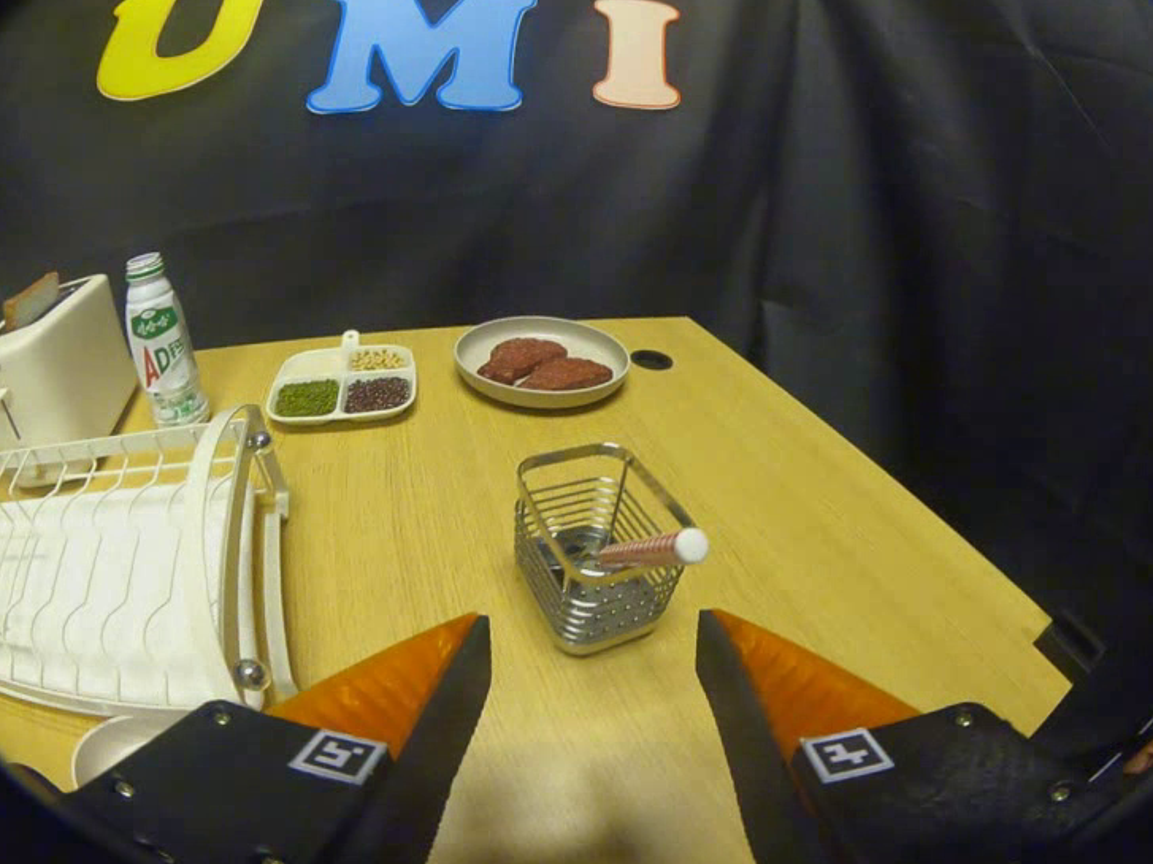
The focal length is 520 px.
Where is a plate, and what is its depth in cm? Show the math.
Pixel: (586, 341)
Endpoints: (457, 362), (628, 362)
Size in pixels = 628 - 457 = 171 px
Real size ~ 20.5 cm
Depth = focal length * real size / size in pixels = 520 * 20.5 / 171 = 62.3 cm
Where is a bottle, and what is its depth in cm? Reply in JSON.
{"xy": [164, 357], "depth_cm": 33.7}
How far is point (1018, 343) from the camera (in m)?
0.62
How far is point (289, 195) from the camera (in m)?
0.61
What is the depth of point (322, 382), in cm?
50.1
